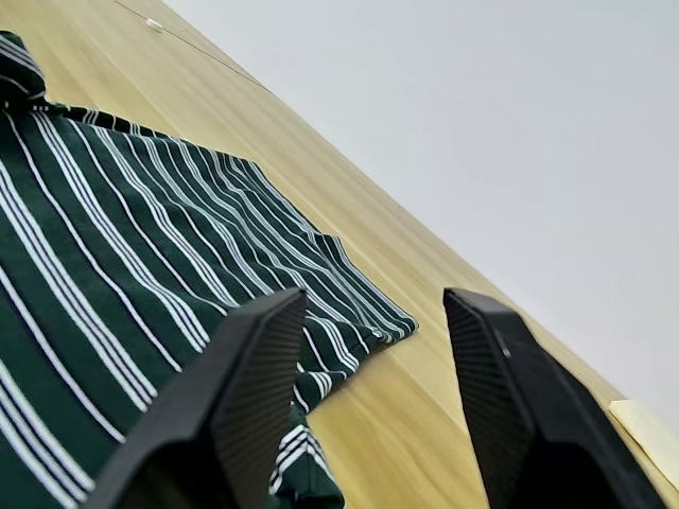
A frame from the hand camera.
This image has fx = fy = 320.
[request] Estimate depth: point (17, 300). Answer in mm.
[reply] 137mm.
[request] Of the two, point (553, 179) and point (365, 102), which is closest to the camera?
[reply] Point (553, 179).
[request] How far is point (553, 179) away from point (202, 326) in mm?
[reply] 597mm.
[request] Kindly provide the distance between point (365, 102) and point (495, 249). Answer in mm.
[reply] 389mm.
